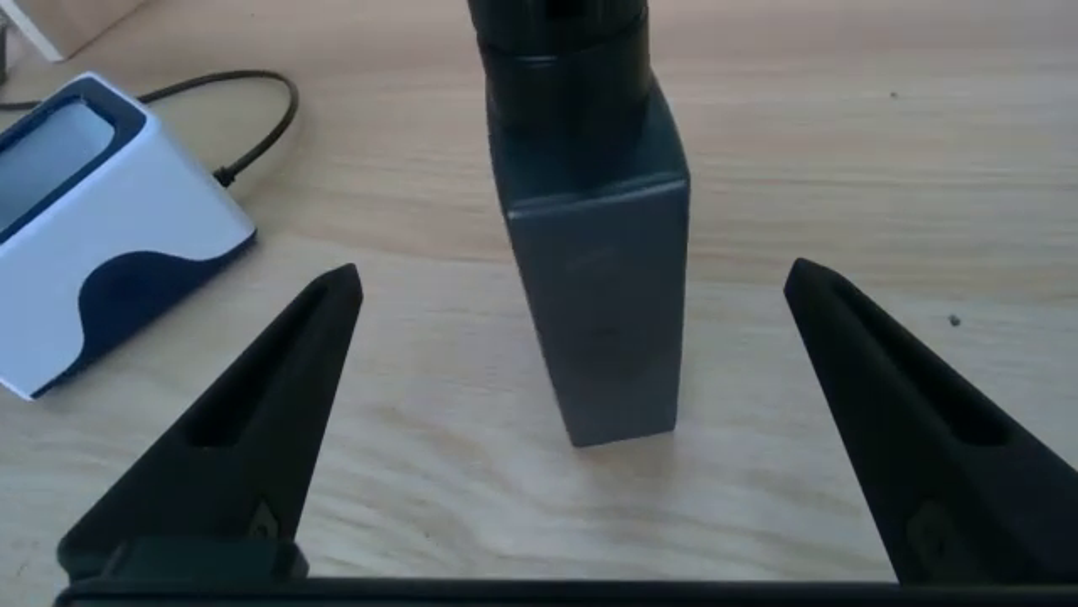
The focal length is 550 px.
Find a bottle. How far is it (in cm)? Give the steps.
Pixel: (585, 142)
Endpoints: (507, 227), (687, 197)
Span in the image = √((687 - 507)² + (227 - 197)²) = 182 px
Physical span ≈ 3.4 cm
Distance from the camera = focal length × physical span / span in the image = 550 × 3.4 / 182 = 10.3 cm
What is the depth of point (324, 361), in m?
0.099
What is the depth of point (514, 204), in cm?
10.2
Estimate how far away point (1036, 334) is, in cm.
17.4
